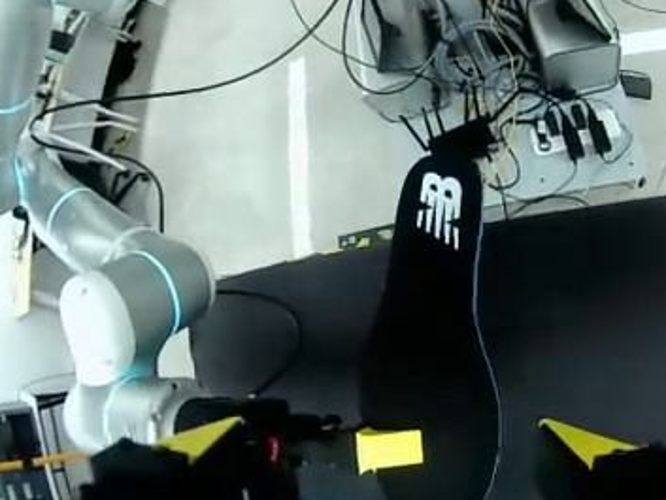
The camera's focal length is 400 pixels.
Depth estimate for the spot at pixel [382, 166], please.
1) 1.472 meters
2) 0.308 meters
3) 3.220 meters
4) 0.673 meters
1) 1.472 meters
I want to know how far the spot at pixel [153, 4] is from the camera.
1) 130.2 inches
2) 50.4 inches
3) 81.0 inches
1) 130.2 inches
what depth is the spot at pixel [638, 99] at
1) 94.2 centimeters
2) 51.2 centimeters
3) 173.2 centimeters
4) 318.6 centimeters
1) 94.2 centimeters
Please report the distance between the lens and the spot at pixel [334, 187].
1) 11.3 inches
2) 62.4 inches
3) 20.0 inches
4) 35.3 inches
2) 62.4 inches
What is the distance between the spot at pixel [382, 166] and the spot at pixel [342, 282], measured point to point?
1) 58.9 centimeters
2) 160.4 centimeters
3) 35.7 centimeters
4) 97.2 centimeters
4) 97.2 centimeters
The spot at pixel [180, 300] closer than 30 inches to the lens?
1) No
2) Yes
2) Yes
